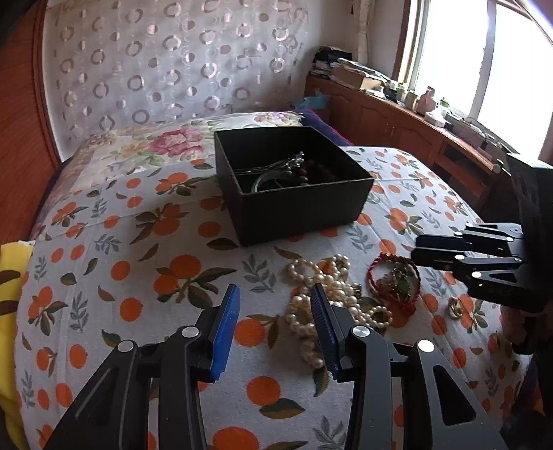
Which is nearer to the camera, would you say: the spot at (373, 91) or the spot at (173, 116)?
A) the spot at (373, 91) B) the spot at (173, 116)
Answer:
A) the spot at (373, 91)
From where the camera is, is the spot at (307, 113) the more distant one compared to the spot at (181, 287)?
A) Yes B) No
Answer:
A) Yes
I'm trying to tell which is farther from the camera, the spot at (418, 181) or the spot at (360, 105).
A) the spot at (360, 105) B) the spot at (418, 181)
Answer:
A) the spot at (360, 105)
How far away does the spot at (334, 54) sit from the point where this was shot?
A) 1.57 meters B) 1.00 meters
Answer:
A) 1.57 meters
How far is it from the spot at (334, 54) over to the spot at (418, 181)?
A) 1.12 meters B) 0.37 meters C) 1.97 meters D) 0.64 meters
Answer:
C) 1.97 meters
